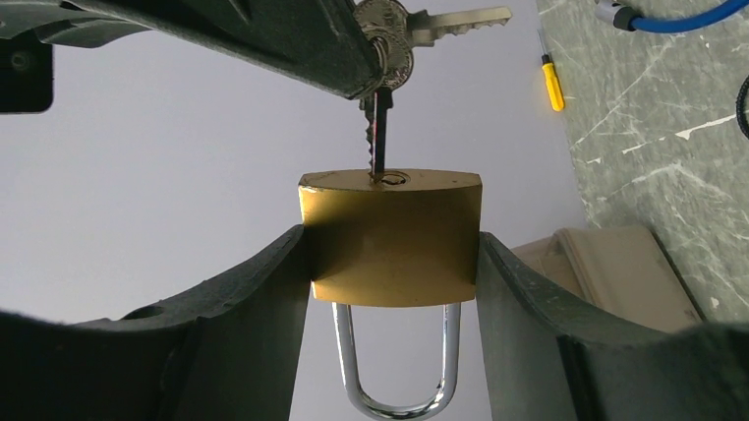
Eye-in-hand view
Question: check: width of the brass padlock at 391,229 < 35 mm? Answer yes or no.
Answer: No.

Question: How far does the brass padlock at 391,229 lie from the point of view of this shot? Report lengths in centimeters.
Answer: About 12.6 cm.

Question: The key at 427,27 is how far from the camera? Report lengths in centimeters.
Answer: About 12.6 cm.

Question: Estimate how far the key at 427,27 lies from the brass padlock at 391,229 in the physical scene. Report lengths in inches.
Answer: About 2.4 in.

